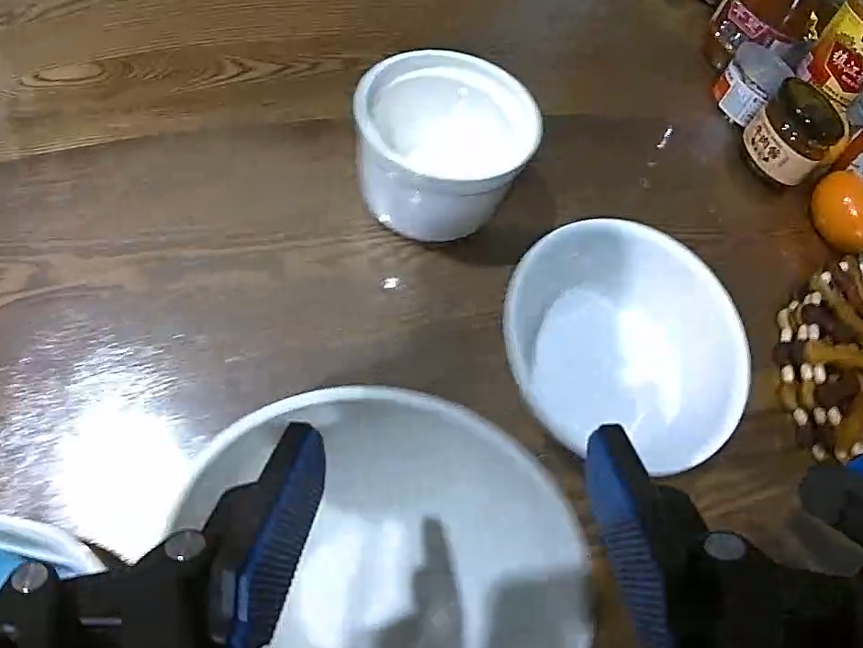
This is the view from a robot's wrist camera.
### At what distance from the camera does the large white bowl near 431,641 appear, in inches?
7.2 in.

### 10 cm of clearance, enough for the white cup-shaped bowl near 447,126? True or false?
True.

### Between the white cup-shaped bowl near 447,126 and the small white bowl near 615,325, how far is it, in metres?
That's roughly 0.129 m.

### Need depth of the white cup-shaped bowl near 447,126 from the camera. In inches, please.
Its depth is about 10.7 in.

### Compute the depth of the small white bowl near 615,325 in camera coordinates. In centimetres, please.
That's 27.4 cm.

